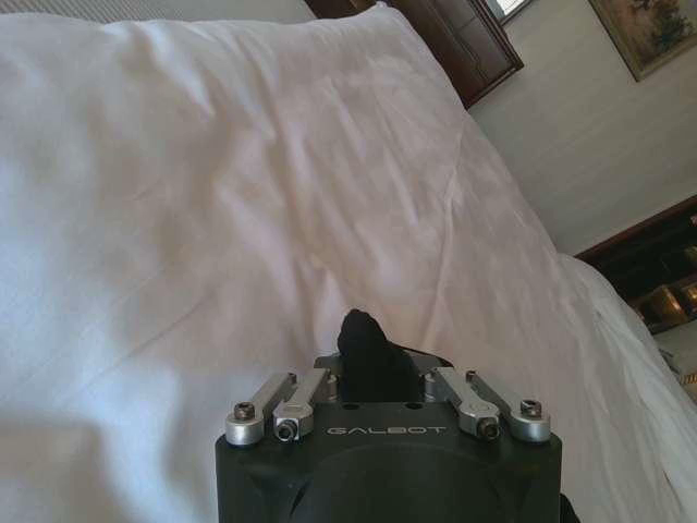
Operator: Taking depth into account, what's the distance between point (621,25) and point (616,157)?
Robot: 84.0 centimetres.
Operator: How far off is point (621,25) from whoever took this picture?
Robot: 265.9 centimetres.
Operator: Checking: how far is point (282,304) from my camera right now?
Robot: 21.8 centimetres.
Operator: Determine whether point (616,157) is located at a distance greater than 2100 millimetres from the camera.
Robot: Yes.
